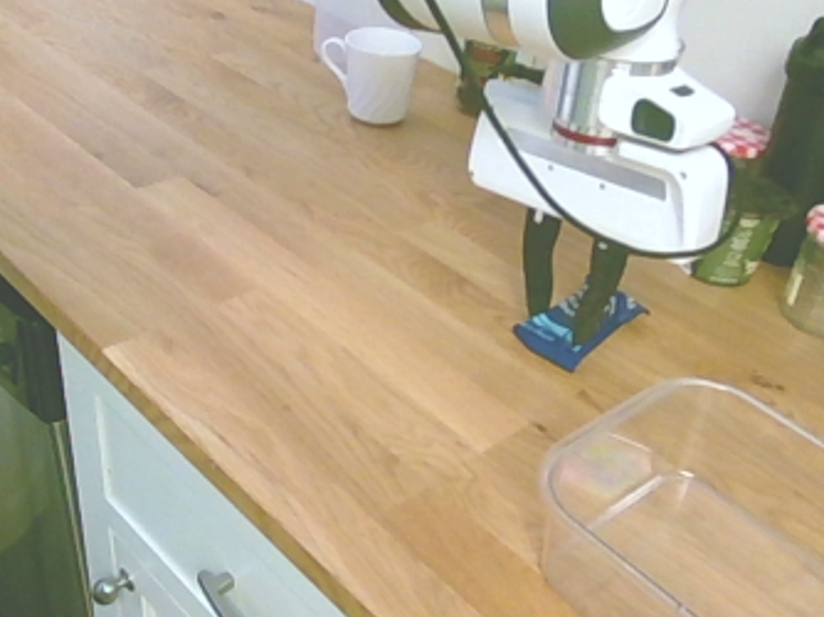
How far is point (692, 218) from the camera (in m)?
0.624
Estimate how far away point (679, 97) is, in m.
0.620
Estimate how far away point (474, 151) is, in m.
0.743
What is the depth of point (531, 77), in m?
0.701
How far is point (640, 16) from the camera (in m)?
0.556
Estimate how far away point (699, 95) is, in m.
0.635
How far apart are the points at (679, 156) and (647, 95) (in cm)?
4.4
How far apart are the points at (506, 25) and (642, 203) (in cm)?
16.7
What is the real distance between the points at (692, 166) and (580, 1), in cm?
14.4
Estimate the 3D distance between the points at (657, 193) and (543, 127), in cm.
10.0
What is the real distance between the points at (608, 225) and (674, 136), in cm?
8.8
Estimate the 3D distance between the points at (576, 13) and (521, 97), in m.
0.177
